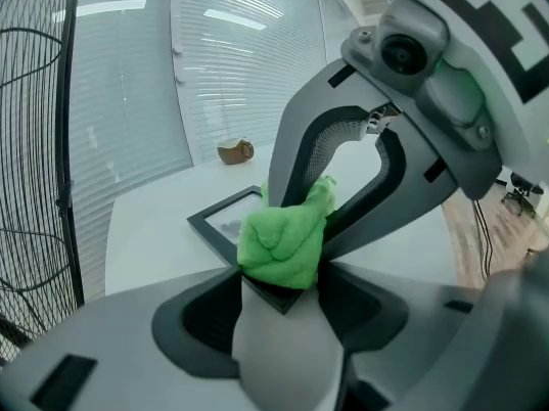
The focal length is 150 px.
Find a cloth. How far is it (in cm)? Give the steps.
Pixel: (282, 243)
Edge pixels: (246, 216), (324, 236)
Size in the image = √((324 − 246)² + (236 − 216)²) = 81 px
True size ≈ 5.6 cm
Distance from the camera = focal length × true size / size in the image = 150 × 5.6 / 81 = 10.4 cm
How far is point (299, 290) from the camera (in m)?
0.092
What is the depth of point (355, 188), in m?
0.229
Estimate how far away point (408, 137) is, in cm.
7.4
